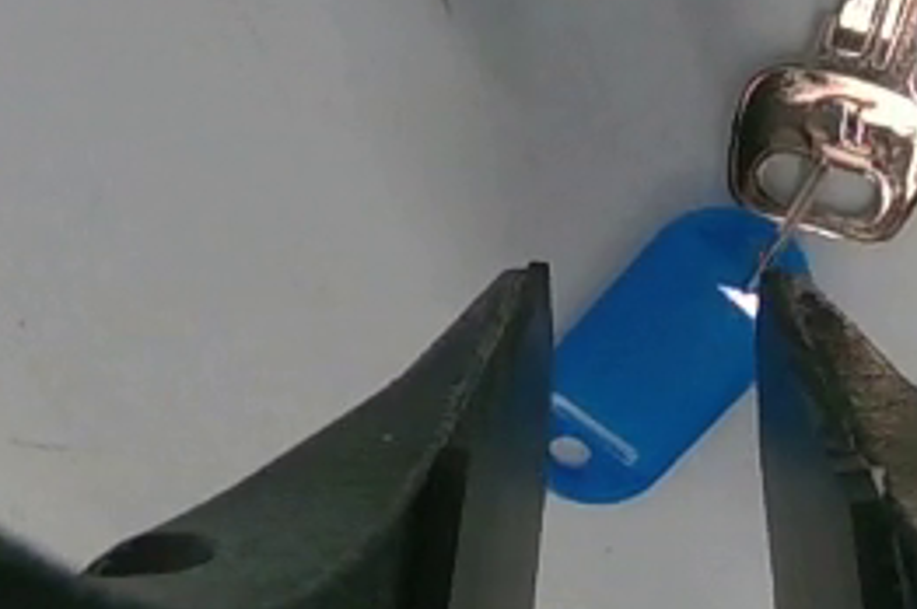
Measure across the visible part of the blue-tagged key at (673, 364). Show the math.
Actual size ≈ 2.2 cm
Endpoints: (601, 299), (725, 412)
Size in pixels = √((725 − 601)² + (412 − 299)²) = 168 px
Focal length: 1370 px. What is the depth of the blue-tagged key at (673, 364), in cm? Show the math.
Distance = focal length × actual size ÷ size in pixels = 1370 × 2.2 ÷ 168 = 17.9 cm
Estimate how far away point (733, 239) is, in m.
0.171
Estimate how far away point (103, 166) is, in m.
0.179
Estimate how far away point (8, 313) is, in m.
0.187
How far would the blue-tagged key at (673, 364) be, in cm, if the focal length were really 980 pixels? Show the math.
Distance = focal length × actual size ÷ size in pixels = 980 × 2.2 ÷ 168 = 12.8 cm
